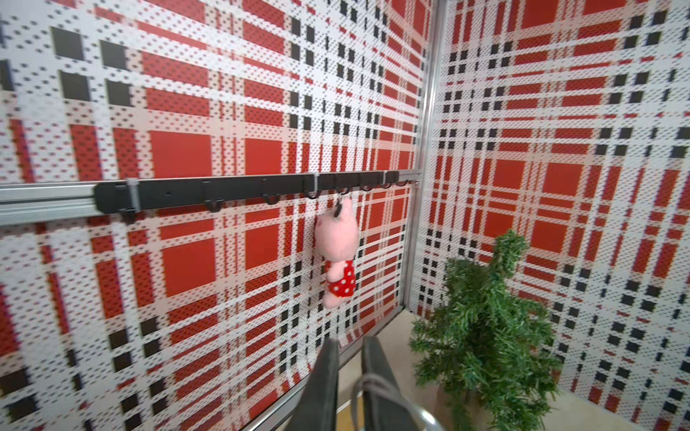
| pixel (x=81, y=335) or pixel (x=552, y=68) in front | pixel (x=81, y=335) |
| estimated depth of pixel (x=336, y=180) | 488 millimeters |
| nearer the camera, pixel (x=104, y=79) or pixel (x=204, y=34) | pixel (x=104, y=79) |
| measured depth of pixel (x=156, y=204) | 270 millimeters |
| pixel (x=104, y=79) / pixel (x=336, y=180) distance | 337 millimeters |
| measured depth of pixel (x=585, y=293) | 601 millimeters |
